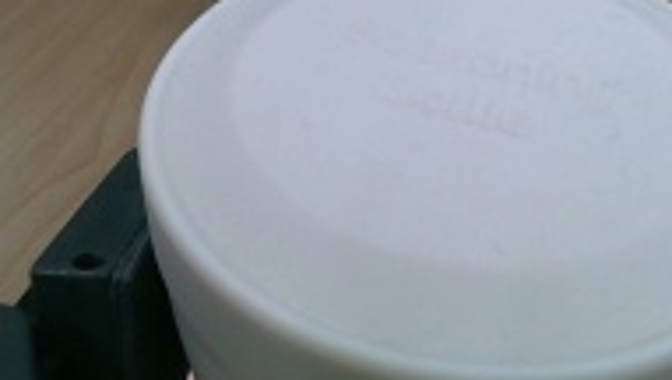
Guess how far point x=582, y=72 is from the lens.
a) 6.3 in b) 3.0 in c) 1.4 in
b
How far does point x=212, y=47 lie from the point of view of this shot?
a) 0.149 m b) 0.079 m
b
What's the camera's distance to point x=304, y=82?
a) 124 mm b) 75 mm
b
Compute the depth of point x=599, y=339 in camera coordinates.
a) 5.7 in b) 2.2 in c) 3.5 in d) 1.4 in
b
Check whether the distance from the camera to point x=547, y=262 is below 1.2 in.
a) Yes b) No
b
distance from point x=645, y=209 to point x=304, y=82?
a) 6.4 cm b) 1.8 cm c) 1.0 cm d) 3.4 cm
d
